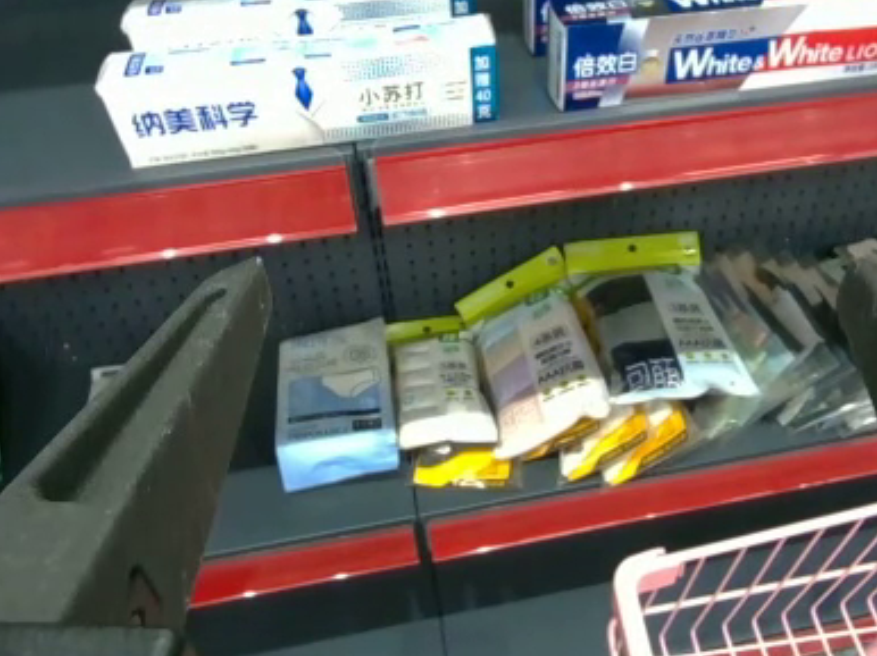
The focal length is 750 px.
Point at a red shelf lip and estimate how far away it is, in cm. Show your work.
Pixel: (487, 175)
Edges: (797, 102), (806, 165)
Apparent size = sqrt((806 - 797)**2 + (165 - 102)**2) = 64 px
Physical size ~ 3.9 cm
Depth = focal length * physical size / apparent size = 750 * 3.9 / 64 = 45.7 cm
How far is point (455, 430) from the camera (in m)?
0.75
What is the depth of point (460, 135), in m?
0.43
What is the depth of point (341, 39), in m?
0.42
